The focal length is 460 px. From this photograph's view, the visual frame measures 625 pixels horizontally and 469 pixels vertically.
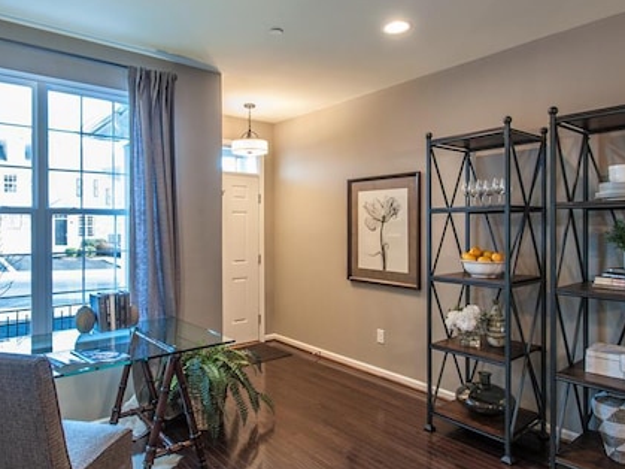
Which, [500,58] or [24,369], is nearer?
[24,369]

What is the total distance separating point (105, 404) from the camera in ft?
10.4

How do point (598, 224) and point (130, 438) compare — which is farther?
point (598, 224)

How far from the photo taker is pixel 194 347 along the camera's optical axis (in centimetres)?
263

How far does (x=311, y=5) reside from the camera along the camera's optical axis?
101 inches

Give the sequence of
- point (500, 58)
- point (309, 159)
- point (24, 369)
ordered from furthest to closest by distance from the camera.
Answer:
1. point (309, 159)
2. point (500, 58)
3. point (24, 369)

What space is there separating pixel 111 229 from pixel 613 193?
3.23 meters

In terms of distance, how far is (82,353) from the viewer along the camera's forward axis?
2.51 metres

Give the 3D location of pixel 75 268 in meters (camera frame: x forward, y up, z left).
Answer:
(3.18, -0.23, 1.66)

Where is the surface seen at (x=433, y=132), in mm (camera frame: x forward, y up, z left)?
(3749, 851, -1001)

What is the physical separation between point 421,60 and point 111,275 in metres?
2.83

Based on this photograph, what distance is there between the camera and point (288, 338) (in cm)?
539

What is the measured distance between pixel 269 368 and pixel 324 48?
2.97m

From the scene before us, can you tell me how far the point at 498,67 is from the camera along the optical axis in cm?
329

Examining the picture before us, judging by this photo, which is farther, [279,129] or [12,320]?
[279,129]

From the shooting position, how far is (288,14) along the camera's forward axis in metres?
2.67

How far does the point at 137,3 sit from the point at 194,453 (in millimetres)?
2691

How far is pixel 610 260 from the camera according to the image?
280cm

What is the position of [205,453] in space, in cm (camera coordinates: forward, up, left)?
(277, -130, 64)

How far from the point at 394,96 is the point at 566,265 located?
2.02 meters

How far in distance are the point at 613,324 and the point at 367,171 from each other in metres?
2.34

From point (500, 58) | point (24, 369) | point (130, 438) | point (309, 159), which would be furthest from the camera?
point (309, 159)

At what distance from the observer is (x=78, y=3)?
2556mm
